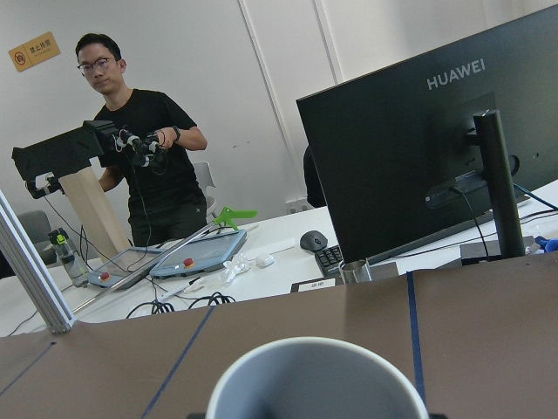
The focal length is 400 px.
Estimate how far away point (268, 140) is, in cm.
267.1
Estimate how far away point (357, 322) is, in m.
0.64
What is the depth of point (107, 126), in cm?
152.5
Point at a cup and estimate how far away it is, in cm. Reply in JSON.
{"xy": [309, 377], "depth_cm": 16.8}
